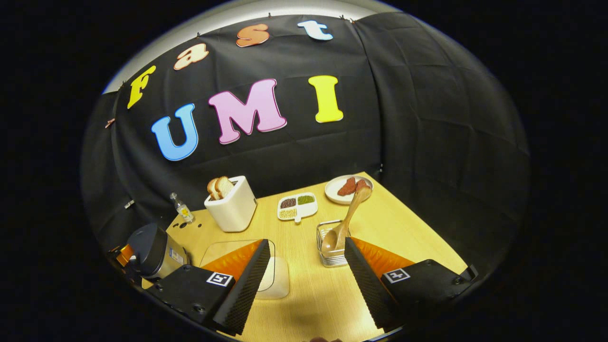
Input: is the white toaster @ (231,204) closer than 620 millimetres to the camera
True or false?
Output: True
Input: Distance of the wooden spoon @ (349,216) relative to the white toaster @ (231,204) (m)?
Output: 0.385 metres
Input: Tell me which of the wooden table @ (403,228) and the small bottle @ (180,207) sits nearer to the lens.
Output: The wooden table
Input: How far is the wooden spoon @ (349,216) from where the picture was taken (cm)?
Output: 31.5 centimetres
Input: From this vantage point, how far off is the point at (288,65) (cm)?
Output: 62.6 centimetres
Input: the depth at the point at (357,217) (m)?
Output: 0.470 metres
